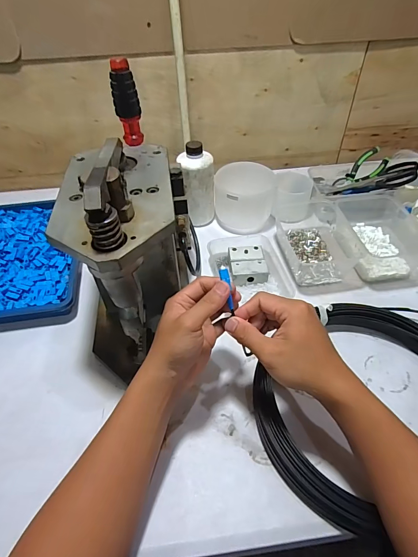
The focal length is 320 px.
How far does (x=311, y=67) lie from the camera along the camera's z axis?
809mm

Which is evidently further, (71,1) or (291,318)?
(71,1)

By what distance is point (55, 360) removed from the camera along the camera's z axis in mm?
481

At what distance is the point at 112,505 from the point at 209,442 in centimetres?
13.4

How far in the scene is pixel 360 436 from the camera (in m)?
0.294

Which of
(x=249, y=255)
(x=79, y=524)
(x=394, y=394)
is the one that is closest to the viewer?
(x=79, y=524)

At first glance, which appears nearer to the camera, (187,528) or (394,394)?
(187,528)

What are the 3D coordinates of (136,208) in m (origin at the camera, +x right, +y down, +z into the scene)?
(-0.080, -0.078, 0.365)

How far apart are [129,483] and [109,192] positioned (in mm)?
279

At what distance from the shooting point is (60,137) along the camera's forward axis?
839 millimetres

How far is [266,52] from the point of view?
771 millimetres

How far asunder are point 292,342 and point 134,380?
167 mm

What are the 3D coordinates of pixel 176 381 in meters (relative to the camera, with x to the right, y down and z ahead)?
(-0.034, 0.110, 0.345)

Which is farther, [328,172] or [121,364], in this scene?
[328,172]

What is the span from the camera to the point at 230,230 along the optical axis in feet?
2.289

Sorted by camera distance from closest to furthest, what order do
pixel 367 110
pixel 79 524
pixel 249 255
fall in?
pixel 79 524 → pixel 249 255 → pixel 367 110

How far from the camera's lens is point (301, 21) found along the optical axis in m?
0.736

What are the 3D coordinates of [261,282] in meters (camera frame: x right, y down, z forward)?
(0.091, 0.007, 0.566)

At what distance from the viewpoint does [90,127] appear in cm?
83.1

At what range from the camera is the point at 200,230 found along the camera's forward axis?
69.2 centimetres

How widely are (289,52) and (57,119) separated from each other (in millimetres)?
583

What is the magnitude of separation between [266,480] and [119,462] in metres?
0.166

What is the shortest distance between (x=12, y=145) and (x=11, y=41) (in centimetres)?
23.2
